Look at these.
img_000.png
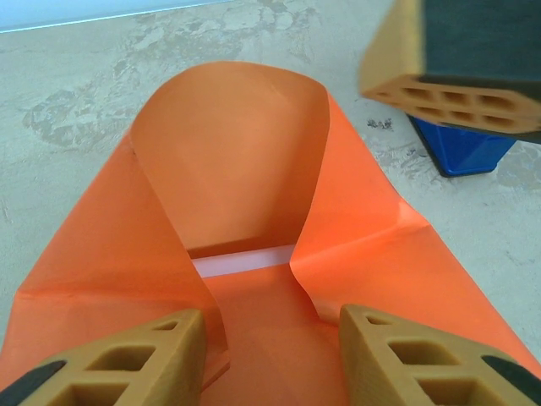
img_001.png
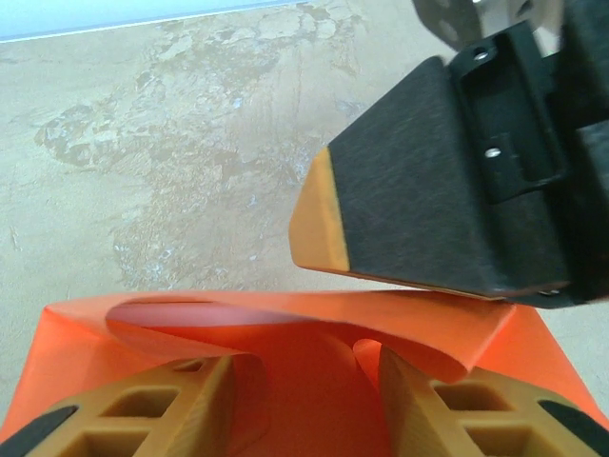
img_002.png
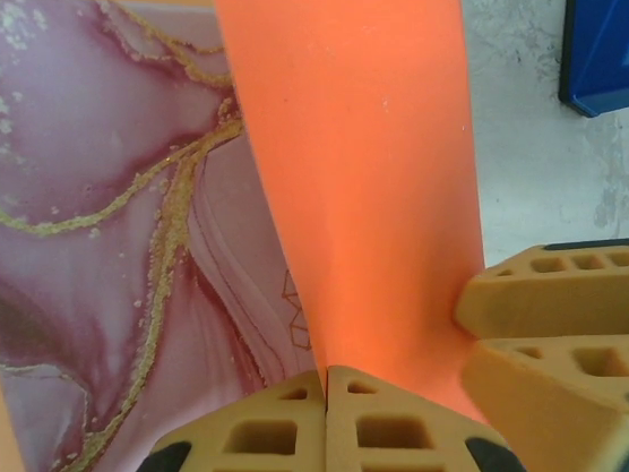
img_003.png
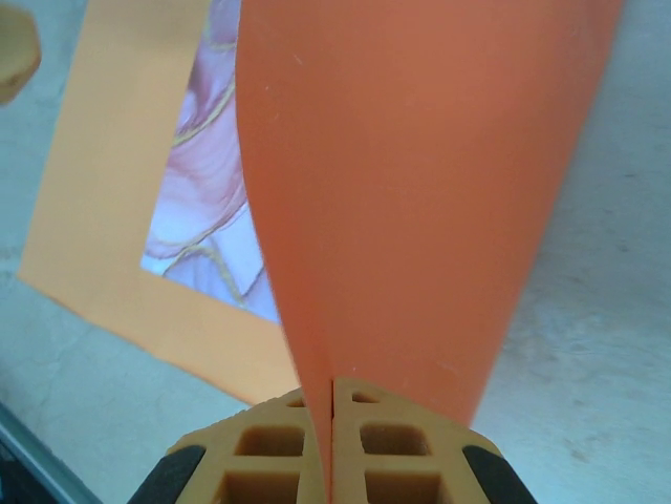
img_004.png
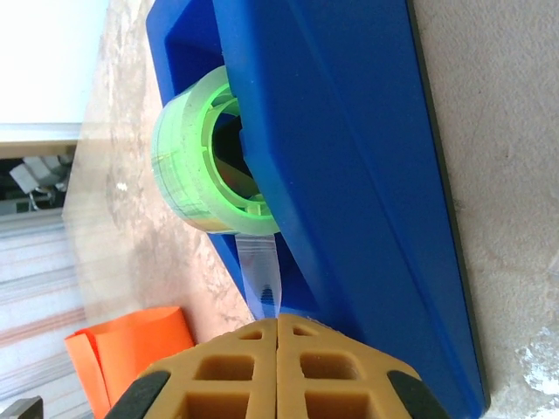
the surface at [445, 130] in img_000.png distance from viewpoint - 0.32 m
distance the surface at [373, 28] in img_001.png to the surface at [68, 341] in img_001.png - 0.49 m
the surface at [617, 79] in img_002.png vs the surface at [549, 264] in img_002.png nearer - the surface at [549, 264] in img_002.png
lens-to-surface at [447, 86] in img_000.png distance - 0.10 m
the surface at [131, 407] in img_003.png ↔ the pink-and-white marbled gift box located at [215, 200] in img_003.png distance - 0.19 m
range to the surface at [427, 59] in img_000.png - 0.10 m
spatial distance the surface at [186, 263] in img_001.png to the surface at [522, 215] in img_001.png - 0.23 m
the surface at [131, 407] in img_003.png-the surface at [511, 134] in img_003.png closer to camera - the surface at [511, 134] in img_003.png
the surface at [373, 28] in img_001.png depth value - 0.46 m
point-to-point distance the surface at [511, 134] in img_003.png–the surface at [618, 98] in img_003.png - 0.05 m
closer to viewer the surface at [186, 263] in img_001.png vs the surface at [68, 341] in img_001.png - the surface at [68, 341] in img_001.png
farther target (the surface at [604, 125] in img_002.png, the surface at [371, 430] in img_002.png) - the surface at [604, 125] in img_002.png
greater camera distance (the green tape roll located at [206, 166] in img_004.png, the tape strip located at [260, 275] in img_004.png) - the tape strip
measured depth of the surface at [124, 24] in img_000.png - 0.40 m
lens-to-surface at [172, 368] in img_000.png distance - 0.07 m
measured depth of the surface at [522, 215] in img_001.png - 0.08 m
